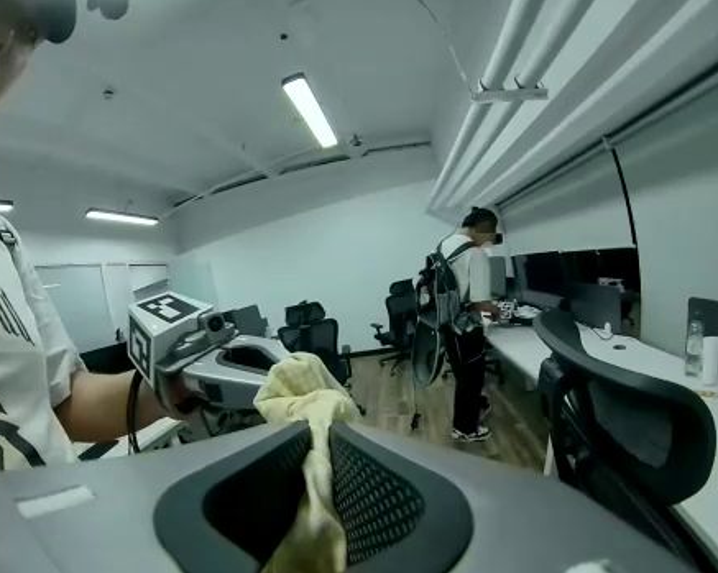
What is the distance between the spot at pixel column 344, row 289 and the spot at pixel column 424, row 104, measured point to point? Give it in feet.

9.3 ft

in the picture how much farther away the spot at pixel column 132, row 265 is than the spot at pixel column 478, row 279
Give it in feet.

6.0 ft

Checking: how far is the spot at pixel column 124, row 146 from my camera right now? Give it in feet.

6.7 ft

